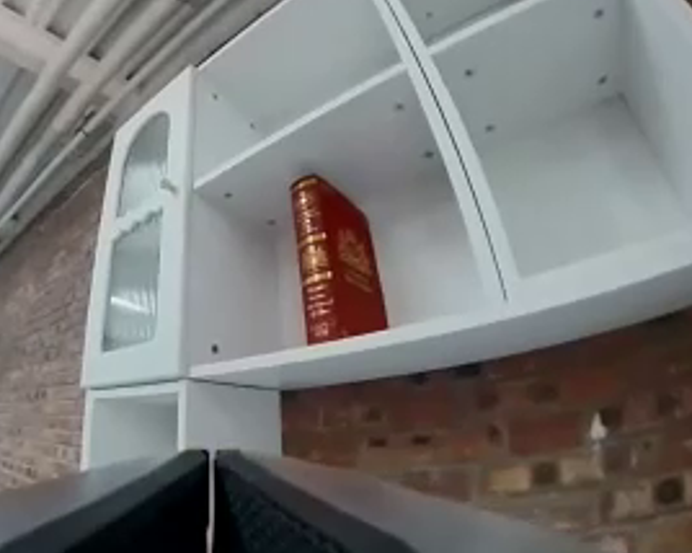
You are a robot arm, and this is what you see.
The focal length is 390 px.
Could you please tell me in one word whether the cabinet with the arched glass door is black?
White
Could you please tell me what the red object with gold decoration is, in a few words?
A hardcover book
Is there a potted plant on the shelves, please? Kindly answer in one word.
No
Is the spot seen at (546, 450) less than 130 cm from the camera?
yes
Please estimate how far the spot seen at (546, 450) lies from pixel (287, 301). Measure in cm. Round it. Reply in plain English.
I get 49 cm.
